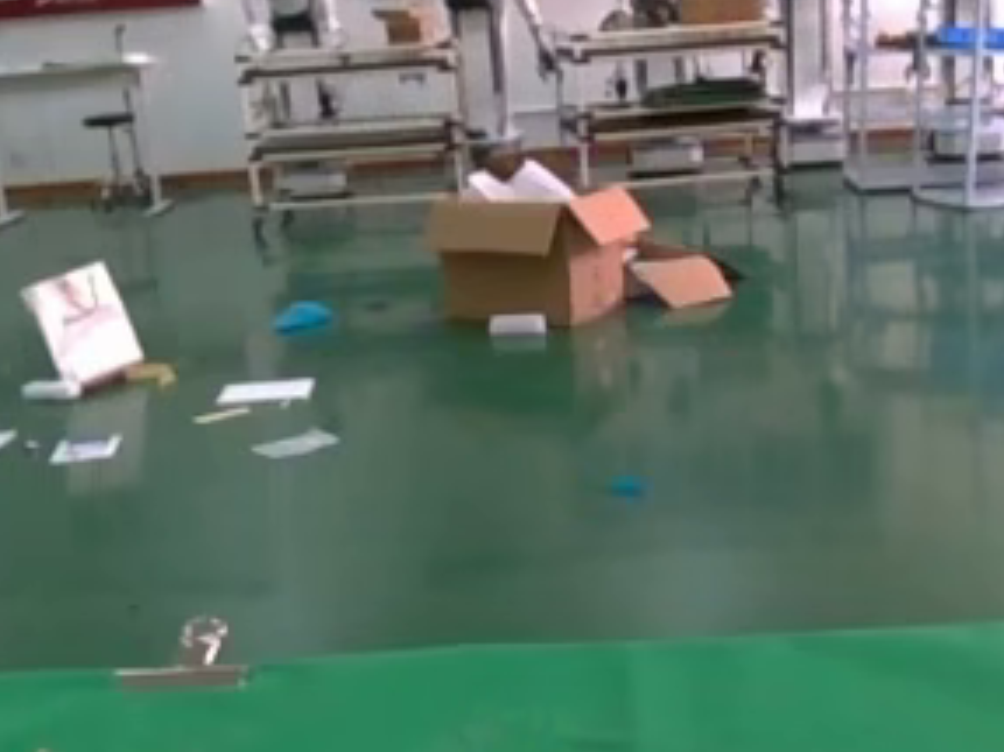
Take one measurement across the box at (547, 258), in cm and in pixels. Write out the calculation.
True size: about 60.4 cm
Edges: (443, 264), (625, 255)
Size in pixels = sqrt((625 - 443)^2 + (264 - 255)^2) = 182 px
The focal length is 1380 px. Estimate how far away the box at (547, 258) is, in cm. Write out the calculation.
Distance = focal length * true size / size in pixels = 1380 * 60.4 / 182 = 458.0 cm
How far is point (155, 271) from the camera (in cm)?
578.8
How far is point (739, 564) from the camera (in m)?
2.942
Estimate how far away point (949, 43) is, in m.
6.353
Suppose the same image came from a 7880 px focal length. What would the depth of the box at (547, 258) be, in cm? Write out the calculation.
Distance = focal length * true size / size in pixels = 7880 * 60.4 / 182 = 2615.1 cm
